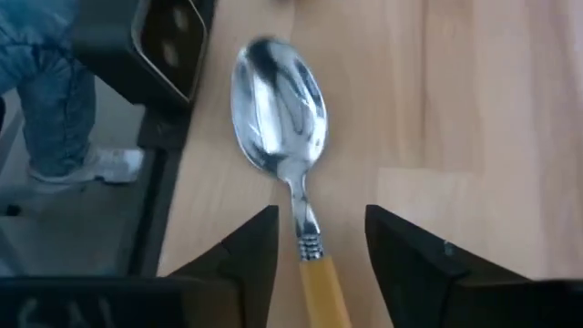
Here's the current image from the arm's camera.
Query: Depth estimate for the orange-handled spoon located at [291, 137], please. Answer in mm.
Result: 130
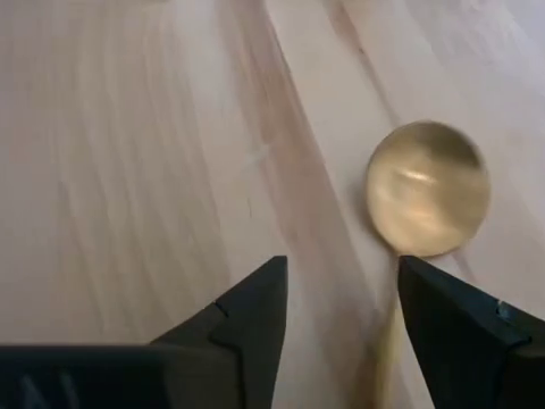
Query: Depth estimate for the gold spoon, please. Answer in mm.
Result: 141
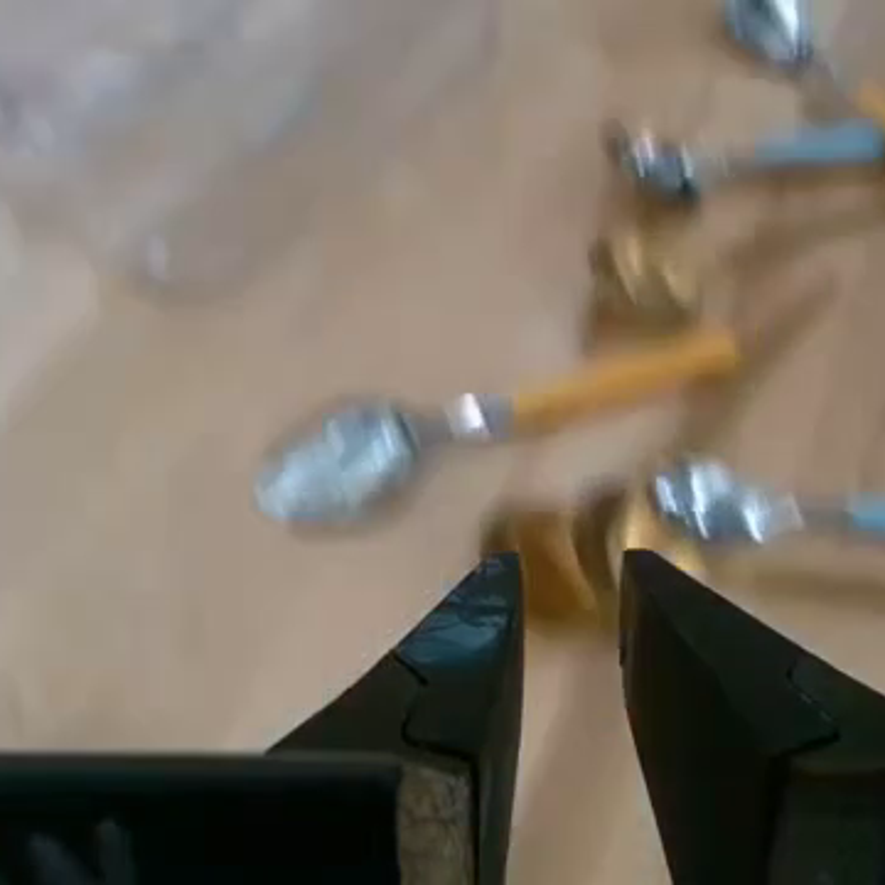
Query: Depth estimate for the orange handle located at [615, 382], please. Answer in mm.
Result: 304
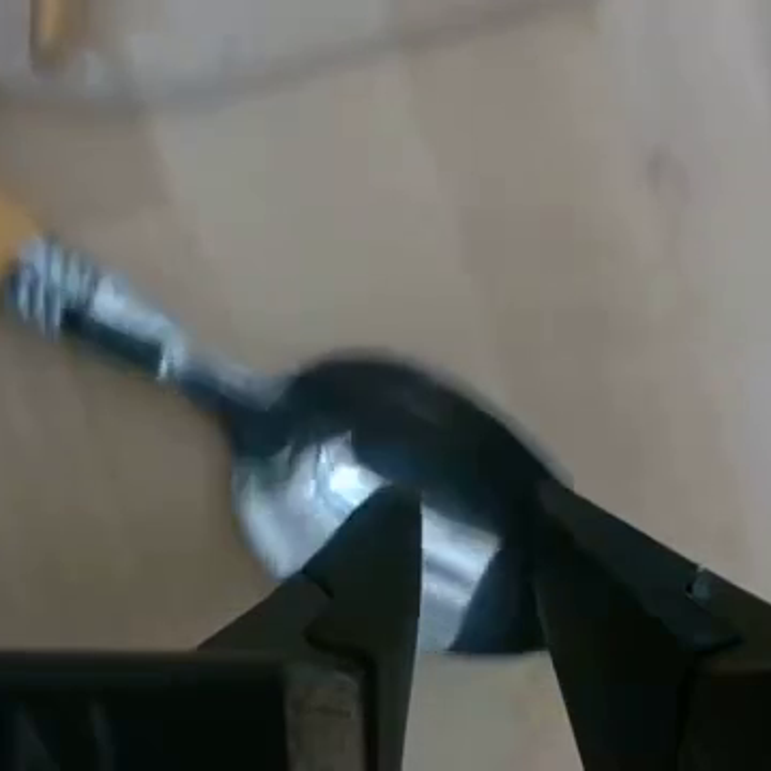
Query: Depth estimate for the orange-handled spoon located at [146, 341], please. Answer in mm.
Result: 101
